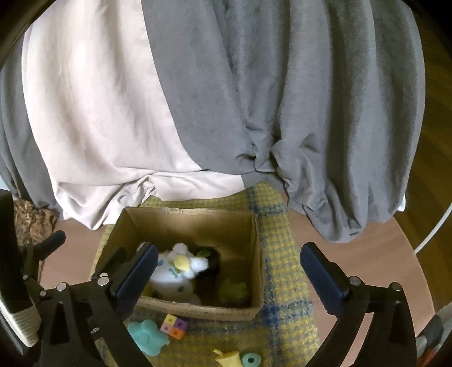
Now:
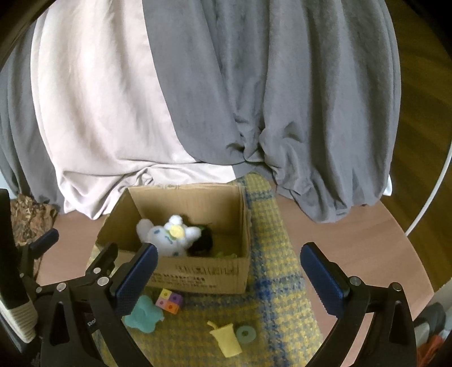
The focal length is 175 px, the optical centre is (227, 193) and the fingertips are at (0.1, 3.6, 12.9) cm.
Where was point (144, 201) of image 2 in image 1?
[144, 223]
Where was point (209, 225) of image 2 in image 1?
[216, 248]
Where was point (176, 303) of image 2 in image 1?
[182, 329]
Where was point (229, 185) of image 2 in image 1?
[240, 212]
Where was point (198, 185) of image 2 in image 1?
[205, 211]
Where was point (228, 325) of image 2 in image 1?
[234, 353]
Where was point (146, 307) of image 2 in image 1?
[151, 331]
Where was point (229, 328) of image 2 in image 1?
[235, 356]
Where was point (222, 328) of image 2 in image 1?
[228, 356]
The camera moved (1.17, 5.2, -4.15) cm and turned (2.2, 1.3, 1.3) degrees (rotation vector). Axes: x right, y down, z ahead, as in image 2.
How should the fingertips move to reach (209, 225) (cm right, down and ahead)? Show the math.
Same point in image 1: (216, 248)
Lens distortion: small
Without the rotation = (216, 248) rotated by (-2.2, -1.3, -1.3) degrees = (213, 256)
Parallax in y = 256 - 225 = 31 px
Pixels from centre = 256 - 193 = 63 px
Depth = (focal length * move down - pixels from centre * move ahead) / parallax = (175 * 5.2 - 63 * (-4.15)) / 31 = (910 - (-261.45)) / 31 = 1171.45 / 31 = 37.8 cm
Right of the camera = (x - centre x) * depth / focal length = (209 - 227) * 37.8 / 175 = -3.9 cm
Down from the camera = (y - centre y) * depth / focal length = (225 - 193) * 37.8 / 175 = 6.9 cm
From the fingertips = (right, down, depth) - fingertips = (-3.9, 6.9, 37.8) - (0.1, 3.6, 12.9) = (-4.0, 3.3, 24.9) cm
Between the fingers? no
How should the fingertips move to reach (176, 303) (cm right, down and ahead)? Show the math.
Same point in image 1: (182, 329)
Lens distortion: too large to triangulate
Estimated depth: about 26.1 cm
Right of the camera: about -9.2 cm
Down from the camera: about 19.7 cm
From the fingertips = (right, down, depth) - fingertips = (-9.2, 19.7, 26.1) - (0.1, 3.6, 12.9) = (-9.3, 16.1, 13.2) cm
Between the fingers? no
